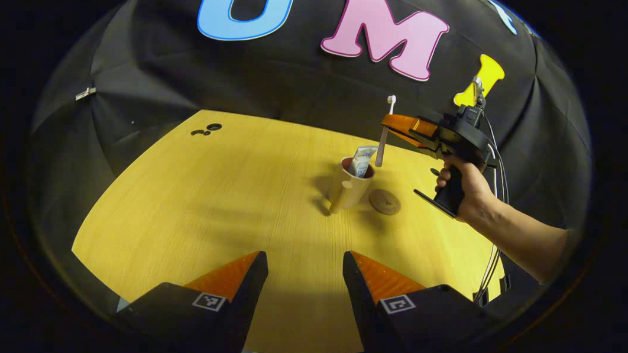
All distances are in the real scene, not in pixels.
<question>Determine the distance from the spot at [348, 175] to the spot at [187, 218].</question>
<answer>32.8 cm</answer>
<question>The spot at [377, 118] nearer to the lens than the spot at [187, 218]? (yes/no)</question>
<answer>no</answer>
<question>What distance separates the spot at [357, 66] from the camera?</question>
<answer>46.1 cm</answer>
